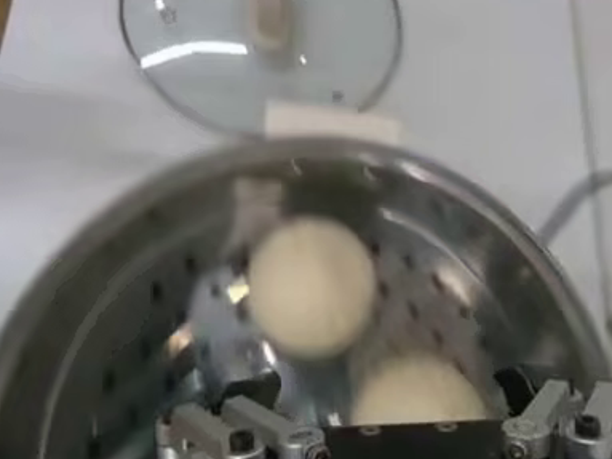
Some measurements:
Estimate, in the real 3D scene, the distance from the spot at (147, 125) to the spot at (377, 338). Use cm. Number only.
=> 31.9
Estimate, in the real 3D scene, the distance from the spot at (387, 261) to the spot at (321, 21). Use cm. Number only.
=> 32.4
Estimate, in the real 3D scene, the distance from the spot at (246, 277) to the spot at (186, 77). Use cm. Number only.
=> 28.3
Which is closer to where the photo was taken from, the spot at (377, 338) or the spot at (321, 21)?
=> spot at (377, 338)
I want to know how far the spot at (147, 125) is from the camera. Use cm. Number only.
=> 51.2
